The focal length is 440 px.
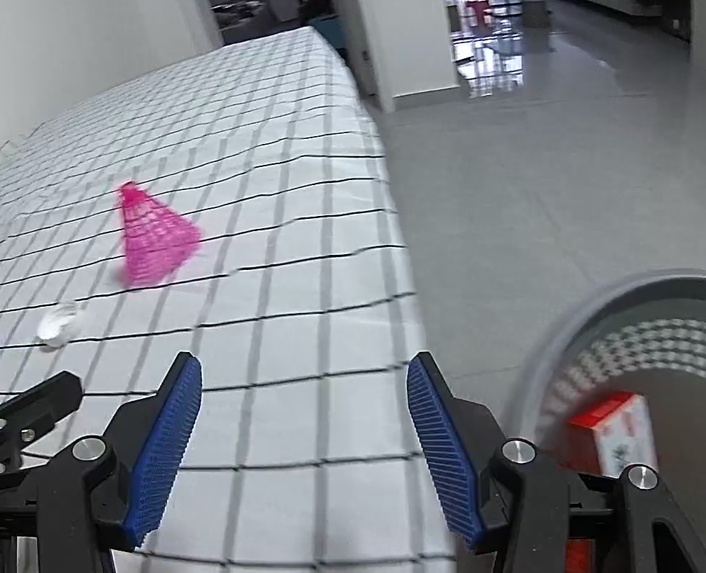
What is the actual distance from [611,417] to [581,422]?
0.025 m

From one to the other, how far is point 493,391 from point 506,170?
3.242 ft

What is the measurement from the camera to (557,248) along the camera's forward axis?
1.291 metres

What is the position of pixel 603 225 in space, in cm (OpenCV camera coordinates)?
(85.3, -19.1, 132.0)

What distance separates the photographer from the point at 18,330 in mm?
294

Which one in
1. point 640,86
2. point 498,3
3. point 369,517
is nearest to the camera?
point 369,517

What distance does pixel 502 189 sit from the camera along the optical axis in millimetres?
1562

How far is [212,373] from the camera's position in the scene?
0.233 meters

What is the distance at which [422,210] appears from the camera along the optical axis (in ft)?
5.096

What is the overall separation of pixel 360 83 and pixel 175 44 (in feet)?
4.025

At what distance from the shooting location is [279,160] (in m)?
0.396

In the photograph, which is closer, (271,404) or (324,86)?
(271,404)

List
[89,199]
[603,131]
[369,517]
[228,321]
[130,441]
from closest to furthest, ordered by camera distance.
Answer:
[130,441] → [369,517] → [228,321] → [89,199] → [603,131]

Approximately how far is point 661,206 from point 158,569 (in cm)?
175.1

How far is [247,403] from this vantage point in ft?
0.703

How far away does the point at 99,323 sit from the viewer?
0.282m

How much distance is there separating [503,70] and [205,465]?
9.487ft

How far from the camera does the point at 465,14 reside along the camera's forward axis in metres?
3.453

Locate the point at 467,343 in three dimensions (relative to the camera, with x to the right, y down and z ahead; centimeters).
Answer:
(29.6, 14.8, 111.4)

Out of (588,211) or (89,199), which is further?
(588,211)

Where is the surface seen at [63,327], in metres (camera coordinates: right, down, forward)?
(-0.214, 0.034, 0.280)

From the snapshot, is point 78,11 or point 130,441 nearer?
point 130,441

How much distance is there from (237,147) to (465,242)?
106.6 centimetres
